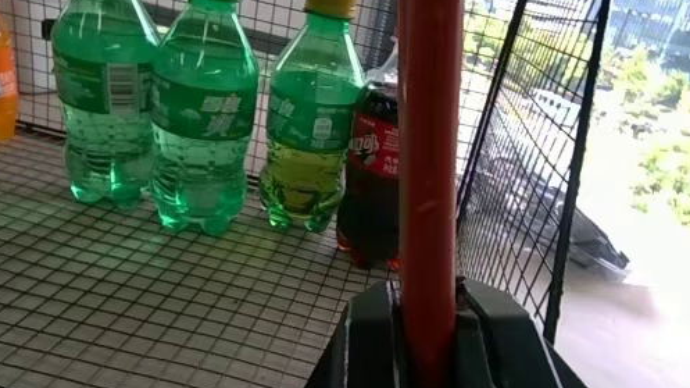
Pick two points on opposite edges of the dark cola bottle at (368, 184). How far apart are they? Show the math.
Real size ≈ 12.2 cm
Edge pixels: (367, 266), (370, 73)
Size in the image = √((370 - 367)² + (266 - 73)²) = 193 px
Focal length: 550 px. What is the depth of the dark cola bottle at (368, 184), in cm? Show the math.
Depth = focal length · real size / size in the image = 550 · 12.2 / 193 = 34.8 cm
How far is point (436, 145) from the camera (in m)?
0.070
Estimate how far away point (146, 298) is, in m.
0.289
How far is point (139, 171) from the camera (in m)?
0.351
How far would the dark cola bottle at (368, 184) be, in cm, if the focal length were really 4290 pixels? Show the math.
Depth = focal length · real size / size in the image = 4290 · 12.2 / 193 = 271.2 cm
